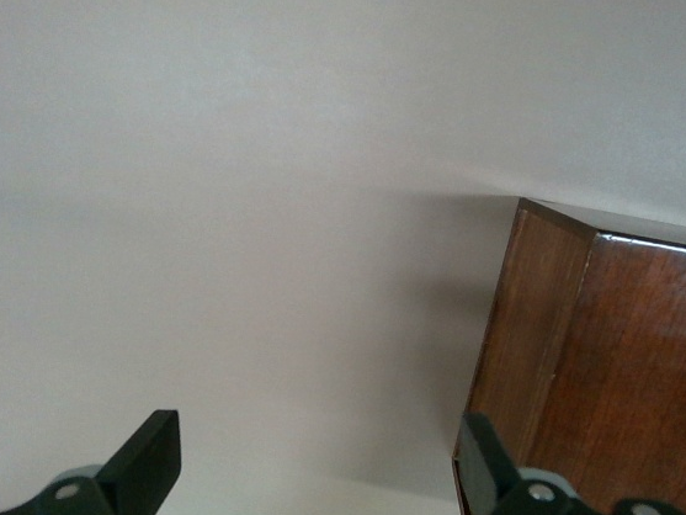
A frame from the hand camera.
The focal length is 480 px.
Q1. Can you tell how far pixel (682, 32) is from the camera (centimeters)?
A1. That's 47.4 cm.

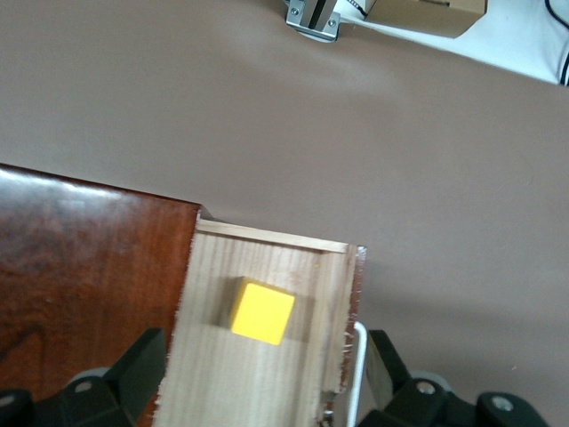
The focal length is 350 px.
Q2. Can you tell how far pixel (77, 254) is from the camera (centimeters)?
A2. That's 25.7 cm.

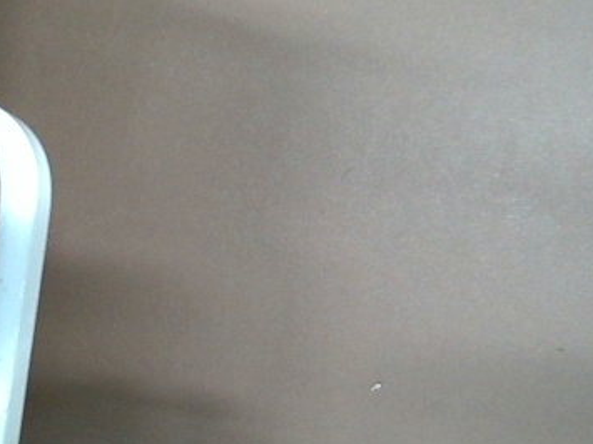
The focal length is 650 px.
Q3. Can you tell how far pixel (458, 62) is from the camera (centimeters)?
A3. That's 27.5 cm.

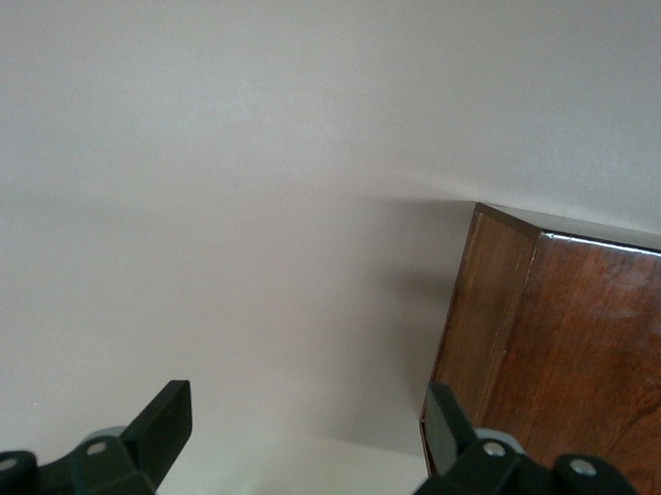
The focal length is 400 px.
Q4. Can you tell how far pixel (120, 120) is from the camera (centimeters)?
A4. That's 55.1 cm.

